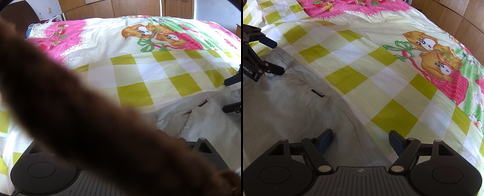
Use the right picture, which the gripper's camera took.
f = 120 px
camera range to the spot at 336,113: 0.147 metres.
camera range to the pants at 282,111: 0.138 metres.
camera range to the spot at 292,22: 0.288 metres.
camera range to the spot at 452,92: 0.244 metres.
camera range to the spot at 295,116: 0.137 metres.
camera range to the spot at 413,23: 0.523 metres.
